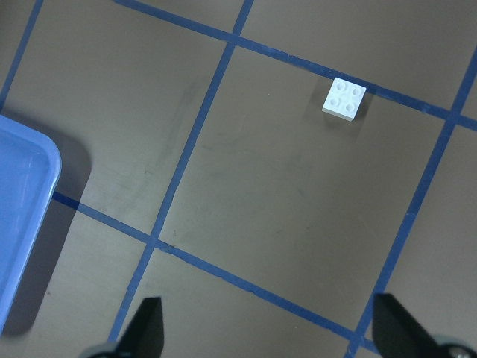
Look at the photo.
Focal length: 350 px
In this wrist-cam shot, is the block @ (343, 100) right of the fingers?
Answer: yes
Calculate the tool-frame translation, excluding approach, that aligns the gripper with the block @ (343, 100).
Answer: 88 mm to the right, 114 mm up
